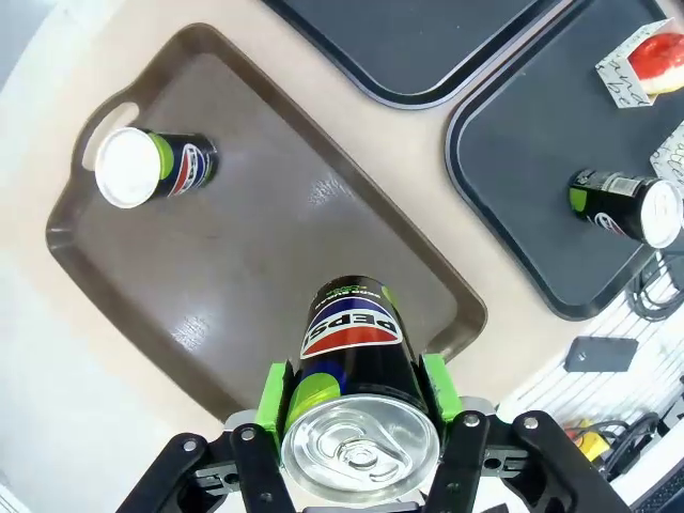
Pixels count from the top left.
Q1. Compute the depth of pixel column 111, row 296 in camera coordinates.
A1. about 36.3 cm

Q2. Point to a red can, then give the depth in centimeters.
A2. no red can visible

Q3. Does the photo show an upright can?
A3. yes

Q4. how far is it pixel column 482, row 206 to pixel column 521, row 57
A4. about 14.8 cm

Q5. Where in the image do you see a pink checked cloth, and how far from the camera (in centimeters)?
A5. pink checked cloth not visible

